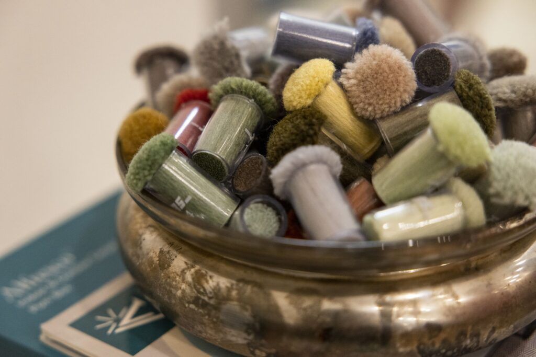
<question>I need the width of the beige pom-pom sample at (379, 81). Use centimeters. A rough figure will do.</question>
<answer>Looks like 3 cm.</answer>
<question>The plastic cylinder wrapper at (416, 219) length (centimeters)? A rough figure will do.</question>
<answer>Best guess, 4 cm.</answer>
<question>From where this photo was taken, how far away is the green fabric tuft at (245, 91) (centimeters)? A rough figure will do.</question>
<answer>About 36 cm from the camera.</answer>
<question>How long would the green fabric tuft at (245, 91) be if I held it up to a ruler (centimeters)? A rough figure will do.</question>
<answer>3 cm, roughly.</answer>
